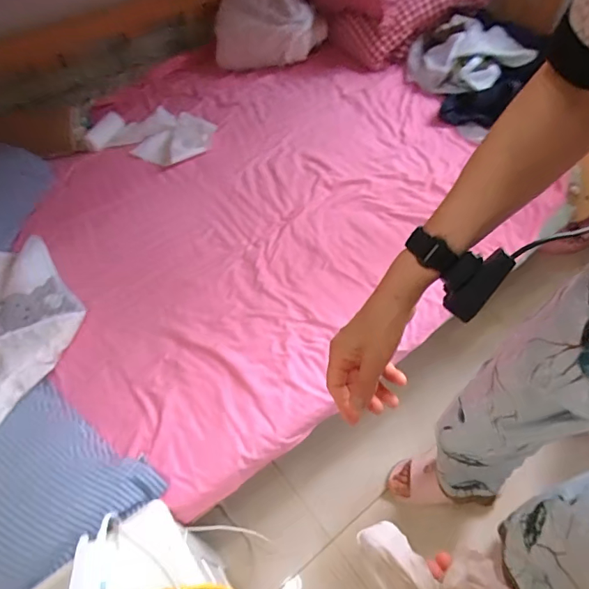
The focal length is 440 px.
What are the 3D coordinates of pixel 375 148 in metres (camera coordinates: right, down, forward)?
(0.217, -0.391, 1.169)

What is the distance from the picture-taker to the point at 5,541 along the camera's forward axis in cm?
58.2

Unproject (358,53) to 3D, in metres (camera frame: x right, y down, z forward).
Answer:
(0.201, -0.756, 1.375)

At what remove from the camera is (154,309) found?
922 millimetres

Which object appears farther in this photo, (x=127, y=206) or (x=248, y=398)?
(x=127, y=206)

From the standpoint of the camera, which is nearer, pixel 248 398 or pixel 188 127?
pixel 248 398

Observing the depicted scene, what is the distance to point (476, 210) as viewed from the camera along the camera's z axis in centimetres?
37.1

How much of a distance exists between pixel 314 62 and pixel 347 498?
128.7 centimetres

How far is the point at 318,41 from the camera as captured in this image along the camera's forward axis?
138.8 cm

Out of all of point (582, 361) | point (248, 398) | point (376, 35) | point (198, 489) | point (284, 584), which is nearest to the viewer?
point (582, 361)

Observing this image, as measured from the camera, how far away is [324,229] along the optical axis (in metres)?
1.032

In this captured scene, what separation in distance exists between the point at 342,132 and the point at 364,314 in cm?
91.4

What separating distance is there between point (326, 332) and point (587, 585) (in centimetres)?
53.2

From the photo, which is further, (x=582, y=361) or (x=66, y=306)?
(x=66, y=306)

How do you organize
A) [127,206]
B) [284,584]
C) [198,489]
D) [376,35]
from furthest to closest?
[376,35] > [127,206] > [284,584] > [198,489]

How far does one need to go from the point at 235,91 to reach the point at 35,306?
852 millimetres

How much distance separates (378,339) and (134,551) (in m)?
0.419

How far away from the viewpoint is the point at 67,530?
1.968 feet

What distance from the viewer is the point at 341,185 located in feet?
3.620

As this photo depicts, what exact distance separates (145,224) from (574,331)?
3.095 feet

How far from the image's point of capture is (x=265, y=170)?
3.848 feet

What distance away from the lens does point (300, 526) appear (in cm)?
95.8

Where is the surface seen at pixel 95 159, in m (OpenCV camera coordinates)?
(-0.559, -0.381, 1.240)
